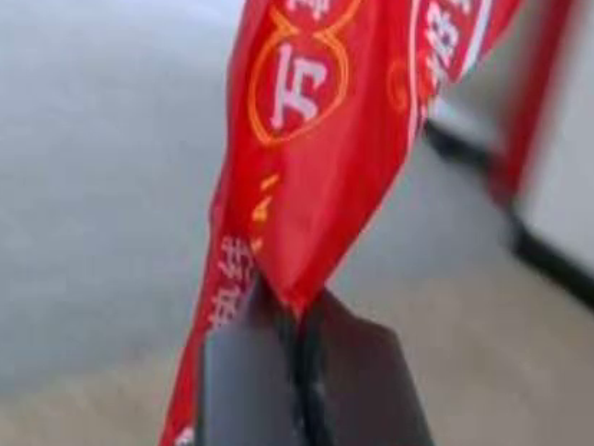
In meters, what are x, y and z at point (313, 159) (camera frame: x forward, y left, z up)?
(0.125, -0.002, 0.008)

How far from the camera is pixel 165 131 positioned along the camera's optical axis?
4.409 feet

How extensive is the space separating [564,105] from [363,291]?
45.2 cm

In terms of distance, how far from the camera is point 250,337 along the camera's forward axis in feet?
0.40

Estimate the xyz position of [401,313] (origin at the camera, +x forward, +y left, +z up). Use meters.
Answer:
(1.015, -0.146, -0.099)

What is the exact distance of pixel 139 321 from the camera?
2.852 feet

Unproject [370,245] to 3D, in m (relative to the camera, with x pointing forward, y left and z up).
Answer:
(1.155, -0.116, -0.030)

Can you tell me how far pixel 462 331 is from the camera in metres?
1.01

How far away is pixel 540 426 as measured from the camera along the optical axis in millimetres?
874

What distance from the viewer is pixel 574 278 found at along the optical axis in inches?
47.28

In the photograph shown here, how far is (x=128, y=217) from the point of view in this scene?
3.508ft

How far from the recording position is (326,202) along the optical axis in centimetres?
12.5

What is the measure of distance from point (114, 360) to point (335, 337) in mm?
719

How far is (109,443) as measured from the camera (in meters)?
0.69

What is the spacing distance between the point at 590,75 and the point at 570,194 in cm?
14.8
